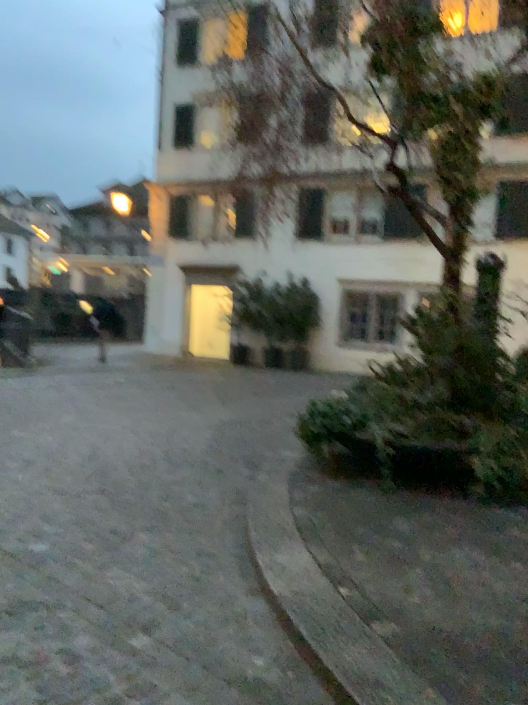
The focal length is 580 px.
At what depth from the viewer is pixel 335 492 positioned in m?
4.29

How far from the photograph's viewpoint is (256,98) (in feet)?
13.8

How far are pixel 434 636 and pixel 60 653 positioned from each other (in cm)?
146

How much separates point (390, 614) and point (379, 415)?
241 centimetres

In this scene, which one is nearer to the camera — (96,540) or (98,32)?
(96,540)

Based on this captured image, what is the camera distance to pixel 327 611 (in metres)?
2.46

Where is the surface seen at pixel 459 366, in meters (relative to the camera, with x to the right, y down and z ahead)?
(1.62, 0.11, 4.84)

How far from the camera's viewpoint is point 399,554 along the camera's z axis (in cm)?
308

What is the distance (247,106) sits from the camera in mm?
4180

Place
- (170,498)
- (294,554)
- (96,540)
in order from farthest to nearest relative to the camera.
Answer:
(170,498), (96,540), (294,554)

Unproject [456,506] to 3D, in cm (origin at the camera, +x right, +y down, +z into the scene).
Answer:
(133, 106, 404)

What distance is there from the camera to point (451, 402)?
4.83m

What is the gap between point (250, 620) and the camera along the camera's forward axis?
8.48 feet

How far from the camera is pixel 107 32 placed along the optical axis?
14.3 feet

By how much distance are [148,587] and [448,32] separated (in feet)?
10.7

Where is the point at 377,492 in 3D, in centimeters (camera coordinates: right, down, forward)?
(84, 105, 436)

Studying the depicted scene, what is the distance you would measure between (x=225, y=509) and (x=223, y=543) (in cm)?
55

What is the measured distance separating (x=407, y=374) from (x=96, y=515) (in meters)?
2.73

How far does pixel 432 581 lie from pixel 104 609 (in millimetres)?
1515

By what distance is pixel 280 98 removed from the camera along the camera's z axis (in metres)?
4.29

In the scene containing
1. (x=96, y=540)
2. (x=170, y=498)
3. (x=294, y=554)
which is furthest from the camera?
(x=170, y=498)

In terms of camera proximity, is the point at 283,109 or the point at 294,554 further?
the point at 283,109
